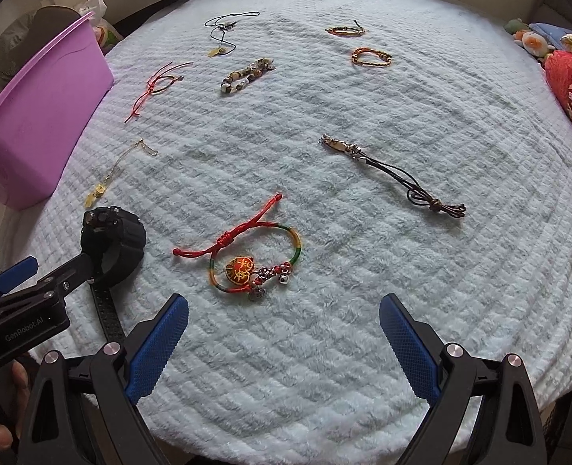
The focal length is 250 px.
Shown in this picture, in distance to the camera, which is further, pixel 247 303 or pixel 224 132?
pixel 224 132

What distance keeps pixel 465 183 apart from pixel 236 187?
0.204m

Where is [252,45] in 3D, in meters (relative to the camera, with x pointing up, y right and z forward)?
(0.297, -0.053, 0.304)

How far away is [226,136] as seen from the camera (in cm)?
21.8

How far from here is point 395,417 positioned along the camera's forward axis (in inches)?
4.52

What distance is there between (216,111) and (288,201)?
14.8cm

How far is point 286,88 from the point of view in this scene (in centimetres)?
24.0

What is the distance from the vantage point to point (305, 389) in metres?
0.131

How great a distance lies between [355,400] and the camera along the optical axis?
125mm

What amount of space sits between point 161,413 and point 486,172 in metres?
0.355

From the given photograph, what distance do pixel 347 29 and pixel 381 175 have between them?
0.339 meters

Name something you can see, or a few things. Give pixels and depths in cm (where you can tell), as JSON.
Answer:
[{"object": "beaded bracelet", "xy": [247, 75]}, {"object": "dark cord strap", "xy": [402, 171]}, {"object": "watch", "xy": [113, 239], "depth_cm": 15.6}, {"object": "charm", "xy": [239, 271], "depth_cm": 15.7}, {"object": "black cord necklace", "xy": [230, 25]}, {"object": "red string bracelet", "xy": [155, 83]}]

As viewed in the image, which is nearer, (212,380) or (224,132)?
(212,380)

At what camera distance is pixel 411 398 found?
0.390ft

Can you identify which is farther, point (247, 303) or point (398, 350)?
point (247, 303)

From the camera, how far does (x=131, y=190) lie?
0.686ft

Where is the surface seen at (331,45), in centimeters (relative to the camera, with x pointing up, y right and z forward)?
(27.4, 6.8, 27.8)

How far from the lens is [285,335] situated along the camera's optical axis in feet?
0.483
